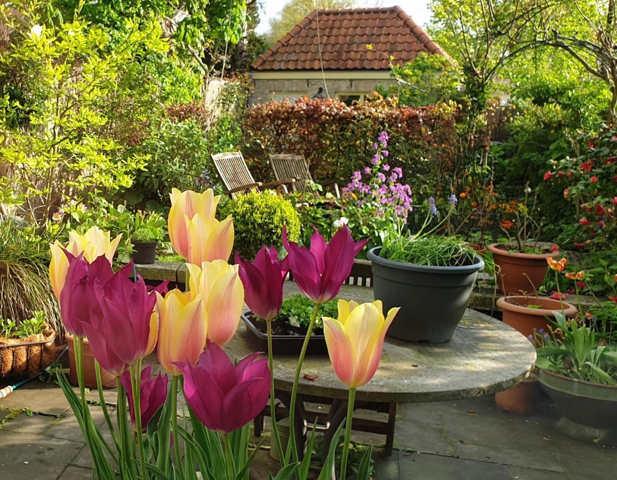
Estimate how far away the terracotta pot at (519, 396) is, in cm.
372.1
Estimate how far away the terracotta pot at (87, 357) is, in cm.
375.0
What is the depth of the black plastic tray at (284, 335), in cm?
198.9
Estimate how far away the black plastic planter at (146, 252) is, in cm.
465.6
